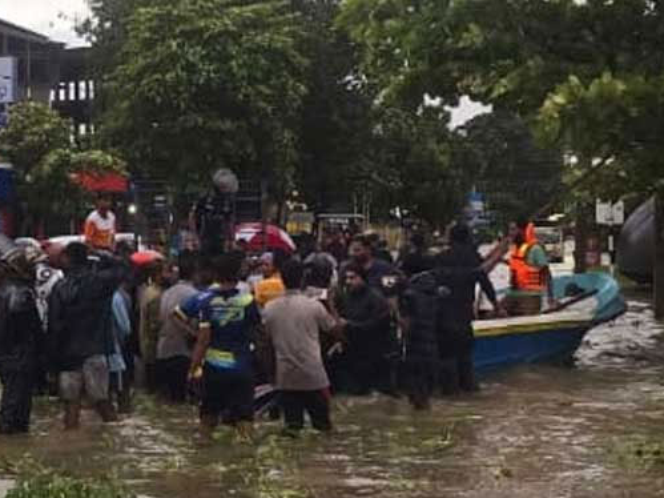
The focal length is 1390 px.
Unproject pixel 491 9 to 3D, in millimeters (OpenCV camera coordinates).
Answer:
(1962, -2936, 17074)

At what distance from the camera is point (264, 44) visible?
3702cm

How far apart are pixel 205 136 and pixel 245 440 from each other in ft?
84.8

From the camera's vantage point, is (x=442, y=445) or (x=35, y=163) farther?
(x=35, y=163)

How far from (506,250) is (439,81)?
3.21 metres

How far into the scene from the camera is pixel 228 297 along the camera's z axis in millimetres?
10593

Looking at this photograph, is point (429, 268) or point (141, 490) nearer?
point (141, 490)

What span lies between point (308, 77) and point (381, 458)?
3306 cm

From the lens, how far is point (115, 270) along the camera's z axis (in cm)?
1153

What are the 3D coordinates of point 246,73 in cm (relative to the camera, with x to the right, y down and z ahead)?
(-225, -463, 3684)

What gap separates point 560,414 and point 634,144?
4406 mm

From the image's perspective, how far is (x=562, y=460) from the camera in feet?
35.5

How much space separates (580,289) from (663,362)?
1.89m

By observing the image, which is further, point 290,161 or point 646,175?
point 290,161

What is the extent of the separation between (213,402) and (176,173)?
2620 centimetres

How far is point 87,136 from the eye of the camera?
5264 centimetres

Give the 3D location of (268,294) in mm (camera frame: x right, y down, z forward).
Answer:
(-606, 435, 13215)

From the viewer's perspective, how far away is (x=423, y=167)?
6911 cm

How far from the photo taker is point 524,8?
17.1 metres

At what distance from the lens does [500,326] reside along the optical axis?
1576 cm

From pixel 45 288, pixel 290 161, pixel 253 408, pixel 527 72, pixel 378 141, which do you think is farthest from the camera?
pixel 378 141

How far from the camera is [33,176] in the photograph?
159ft

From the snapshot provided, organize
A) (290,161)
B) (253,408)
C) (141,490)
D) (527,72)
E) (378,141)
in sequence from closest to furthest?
(141,490), (253,408), (527,72), (290,161), (378,141)
